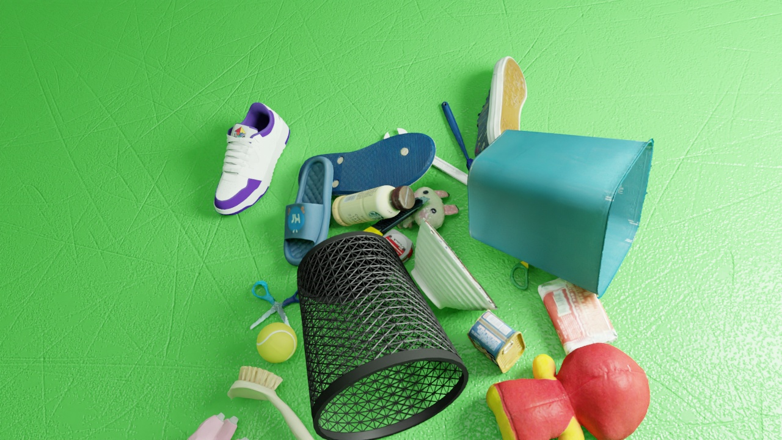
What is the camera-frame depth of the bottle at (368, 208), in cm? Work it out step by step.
Opposite edges: (331, 212), (414, 196)
True span across the view ≈ 14.7 cm
Span in pixels = √((414 − 331)² + (212 − 196)²) = 85 px
Focal length ≈ 560 px
Distance from the camera = focal length × true span / span in pixels = 560 × 14.7 / 85 = 96.8 cm
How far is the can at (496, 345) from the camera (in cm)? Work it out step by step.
Opposite edges: (477, 319), (518, 359)
True span across the view ≈ 8.3 cm
Span in pixels = √((518 − 477)² + (359 − 319)²) = 57 px
Distance from the camera = focal length × true span / span in pixels = 560 × 8.3 / 57 = 81.5 cm
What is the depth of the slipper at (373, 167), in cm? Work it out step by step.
Opposite edges: (332, 178), (435, 151)
True span across the view ≈ 20.1 cm
Span in pixels = √((435 − 332)² + (178 − 151)²) = 106 px
Distance from the camera = focal length × true span / span in pixels = 560 × 20.1 / 106 = 106.2 cm
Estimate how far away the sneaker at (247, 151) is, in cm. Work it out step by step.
Opposite edges: (267, 106), (222, 214)
True span across the view ≈ 23.4 cm
Span in pixels = √((267 − 222)² + (214 − 106)²) = 117 px
Distance from the camera = focal length × true span / span in pixels = 560 × 23.4 / 117 = 112.0 cm
